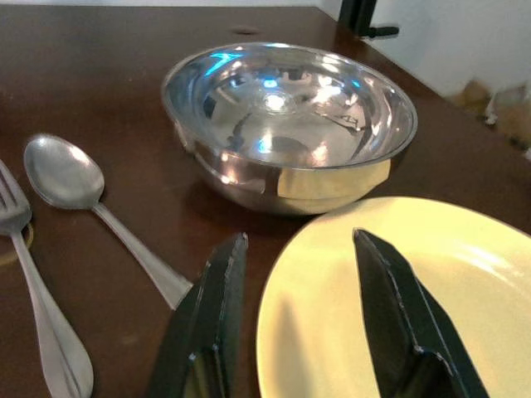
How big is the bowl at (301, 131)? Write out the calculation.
Actual size ≈ 14.1 cm
Endpoints: (166, 110), (403, 148)
Size in pixels = √((403 - 166)² + (148 - 110)²) = 240 px
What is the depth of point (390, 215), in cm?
22.2
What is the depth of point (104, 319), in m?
0.168
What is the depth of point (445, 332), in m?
0.068
